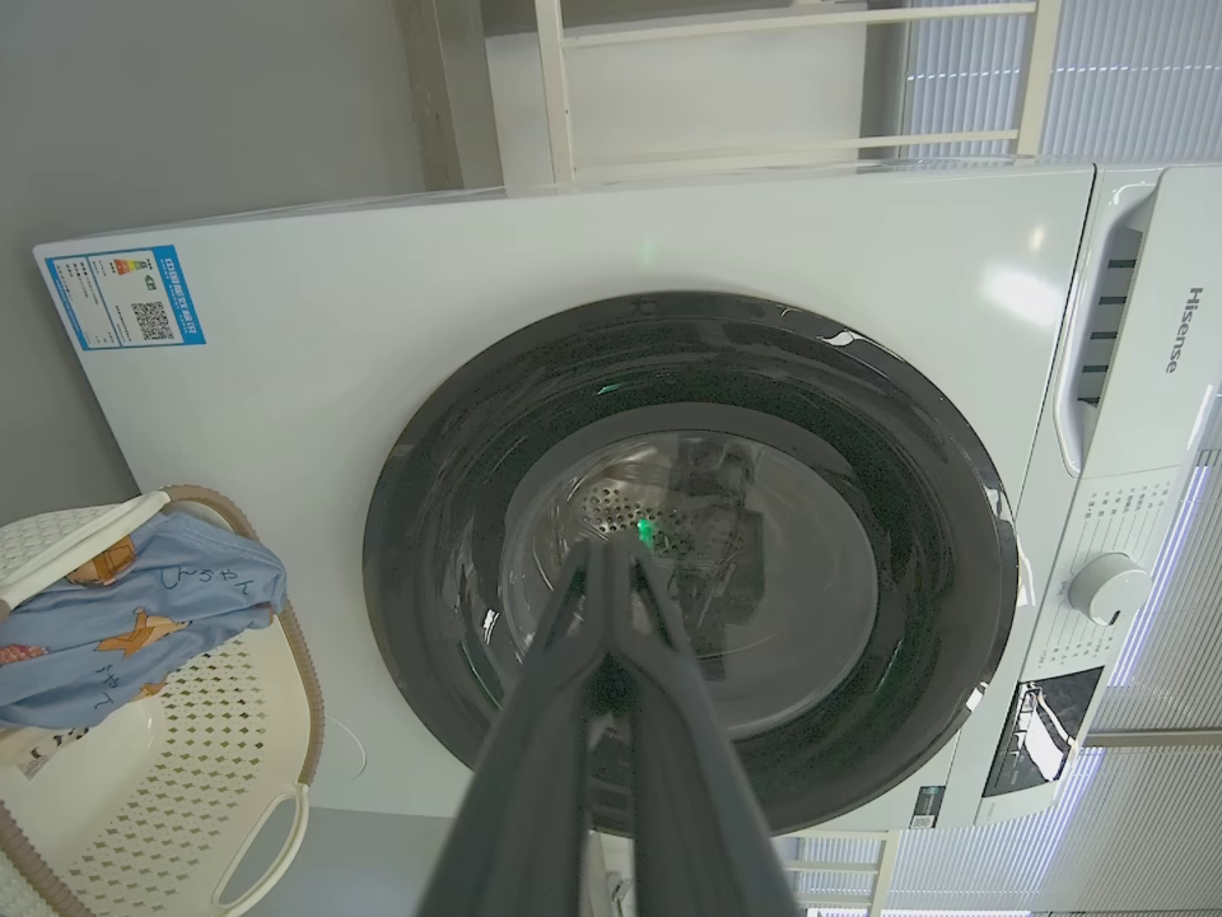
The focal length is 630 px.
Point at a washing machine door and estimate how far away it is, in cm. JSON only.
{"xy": [933, 536], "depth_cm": 41.3}
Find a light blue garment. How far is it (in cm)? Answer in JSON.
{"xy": [129, 625], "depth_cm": 35.2}
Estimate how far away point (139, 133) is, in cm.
49.5
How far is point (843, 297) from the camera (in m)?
0.366
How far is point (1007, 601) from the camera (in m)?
0.419
